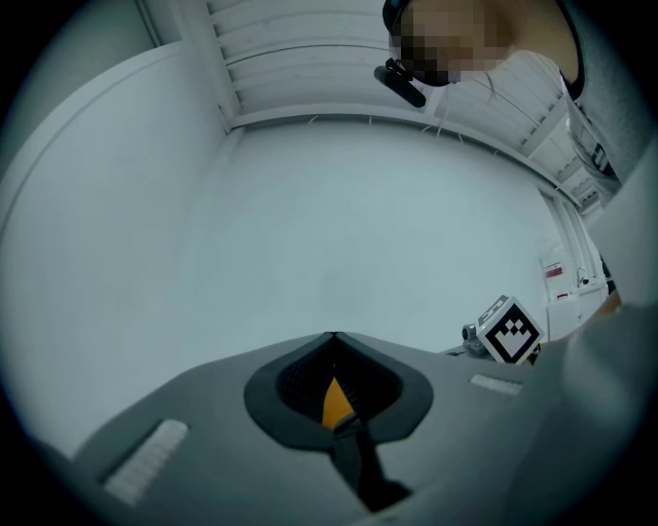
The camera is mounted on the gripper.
Of the two, pixel (215, 200) and pixel (322, 329), which one is farther back? Return JSON.
Answer:
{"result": "pixel (215, 200)"}
Between pixel (190, 308) and pixel (369, 120), which is at greater depth? Return JSON.
Answer:
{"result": "pixel (369, 120)"}
How far is pixel (228, 354) to pixel (369, 120)? I need it in centimetres. Return JSON.
Answer:
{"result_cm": 201.7}
Estimate how far from the lens pixel (352, 315) is. I need it in centimetres. Return JSON.
Answer:
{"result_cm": 67.9}
How far off is pixel (366, 255) from whoever took this picture? I need it in centimetres. Return JSON.
Answer:
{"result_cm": 76.8}
